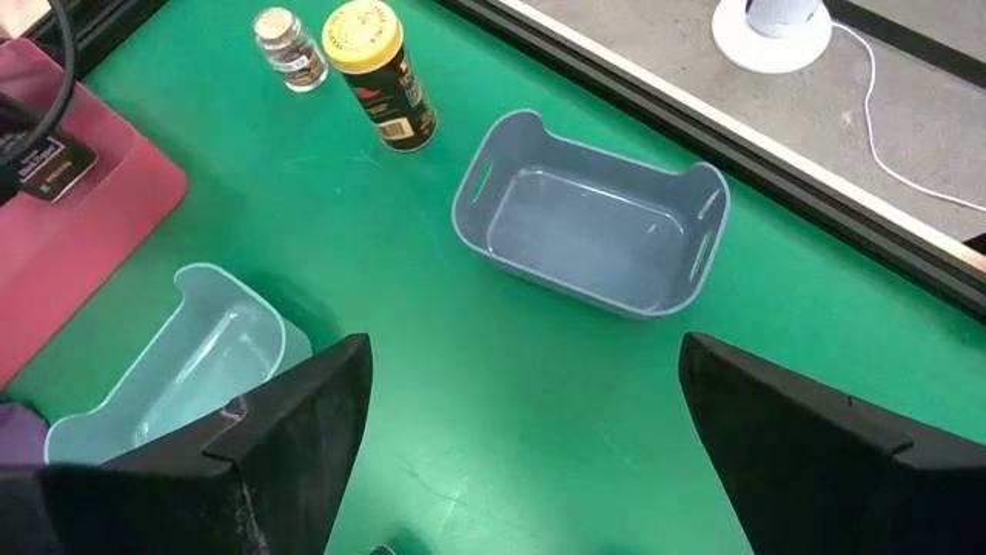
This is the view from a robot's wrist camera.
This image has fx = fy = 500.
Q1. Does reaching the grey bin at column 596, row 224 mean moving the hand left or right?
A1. right

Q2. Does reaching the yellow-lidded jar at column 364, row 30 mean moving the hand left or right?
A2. left

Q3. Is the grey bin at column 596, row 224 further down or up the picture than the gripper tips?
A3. up

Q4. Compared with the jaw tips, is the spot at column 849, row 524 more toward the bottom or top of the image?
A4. bottom

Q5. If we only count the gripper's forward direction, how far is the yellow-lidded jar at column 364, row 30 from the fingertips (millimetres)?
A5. 244

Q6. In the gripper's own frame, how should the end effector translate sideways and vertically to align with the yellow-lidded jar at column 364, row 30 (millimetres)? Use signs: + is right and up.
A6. (-89, 89)

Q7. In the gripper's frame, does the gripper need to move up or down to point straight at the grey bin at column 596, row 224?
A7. down

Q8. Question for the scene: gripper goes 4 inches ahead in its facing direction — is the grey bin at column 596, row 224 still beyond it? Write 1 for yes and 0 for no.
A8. 1

